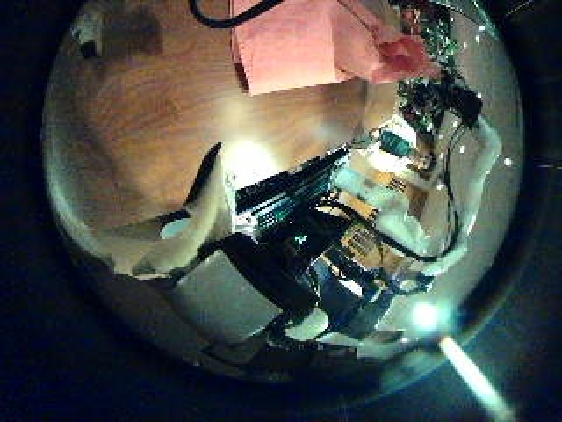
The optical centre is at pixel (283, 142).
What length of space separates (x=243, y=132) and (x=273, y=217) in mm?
322

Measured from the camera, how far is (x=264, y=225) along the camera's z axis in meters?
0.37

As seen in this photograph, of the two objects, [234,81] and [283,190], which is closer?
[234,81]

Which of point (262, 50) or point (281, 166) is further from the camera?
point (281, 166)

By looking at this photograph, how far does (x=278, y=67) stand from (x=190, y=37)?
101 millimetres

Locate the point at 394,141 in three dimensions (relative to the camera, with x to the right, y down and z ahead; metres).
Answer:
(1.024, -0.008, 0.993)

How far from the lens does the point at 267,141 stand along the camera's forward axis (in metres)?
0.19

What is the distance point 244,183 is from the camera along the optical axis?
0.20 m

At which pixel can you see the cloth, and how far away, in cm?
(308, 39), 15.1 cm

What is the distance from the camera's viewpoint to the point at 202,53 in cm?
10.1

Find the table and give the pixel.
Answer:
(141, 123)

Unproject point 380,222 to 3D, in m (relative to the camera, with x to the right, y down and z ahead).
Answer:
(0.339, 0.279, 0.349)

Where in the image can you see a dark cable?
[225,21]

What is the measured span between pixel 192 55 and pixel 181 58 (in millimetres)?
11

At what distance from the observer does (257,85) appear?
0.434 feet

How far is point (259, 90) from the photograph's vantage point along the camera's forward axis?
0.14m

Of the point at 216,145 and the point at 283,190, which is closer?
the point at 216,145

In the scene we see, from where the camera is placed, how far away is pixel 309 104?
21.6 centimetres

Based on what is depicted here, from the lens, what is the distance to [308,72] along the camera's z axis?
0.17 meters

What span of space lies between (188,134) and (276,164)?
0.14 meters
